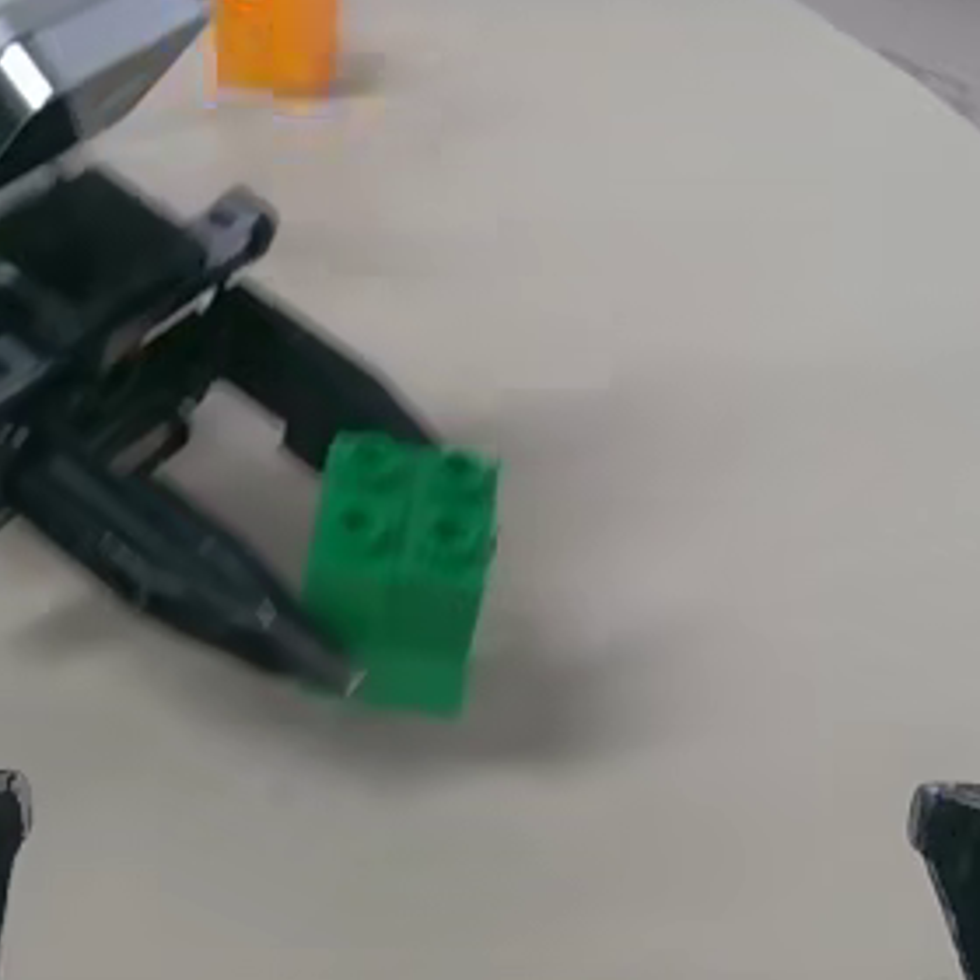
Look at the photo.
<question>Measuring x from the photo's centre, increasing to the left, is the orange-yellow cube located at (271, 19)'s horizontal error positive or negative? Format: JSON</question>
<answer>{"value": "positive"}</answer>
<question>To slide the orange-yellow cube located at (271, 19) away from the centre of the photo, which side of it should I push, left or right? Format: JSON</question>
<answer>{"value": "right"}</answer>
